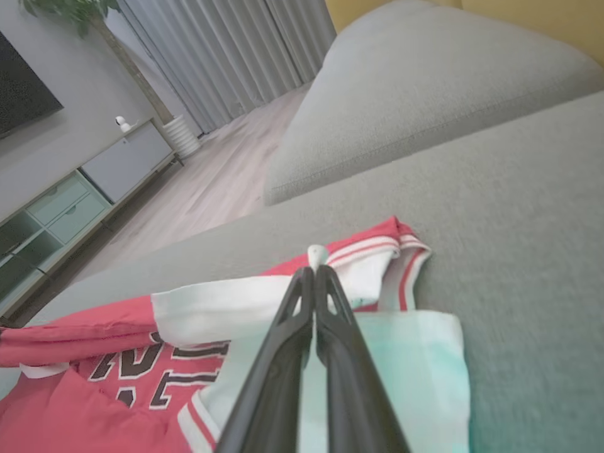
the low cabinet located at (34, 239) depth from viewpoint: 1.84 m.
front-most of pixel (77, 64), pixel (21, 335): Pixel (21, 335).
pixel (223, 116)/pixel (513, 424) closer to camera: Pixel (513, 424).
